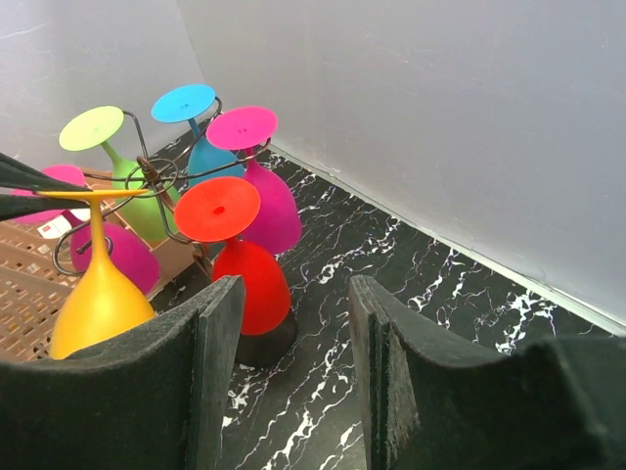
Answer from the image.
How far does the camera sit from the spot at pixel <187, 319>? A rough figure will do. 9 centimetres
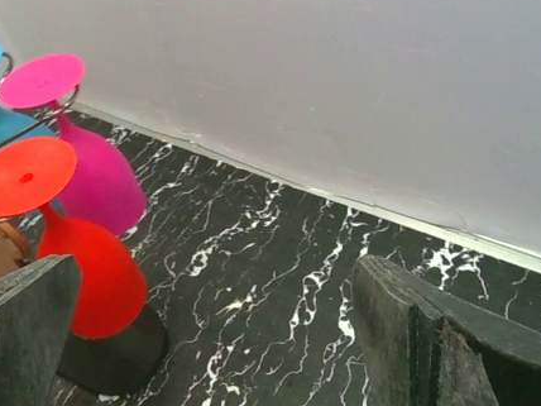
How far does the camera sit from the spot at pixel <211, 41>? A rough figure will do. 69 centimetres
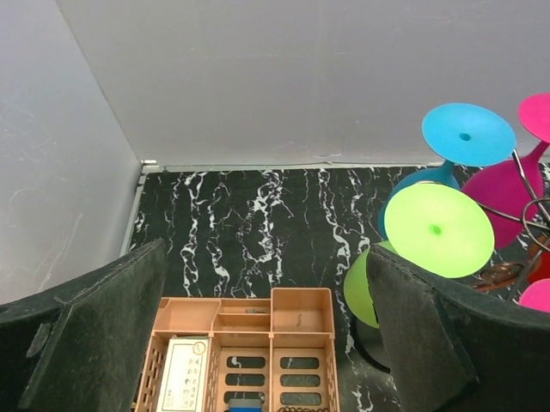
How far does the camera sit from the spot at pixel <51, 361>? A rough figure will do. 7 centimetres
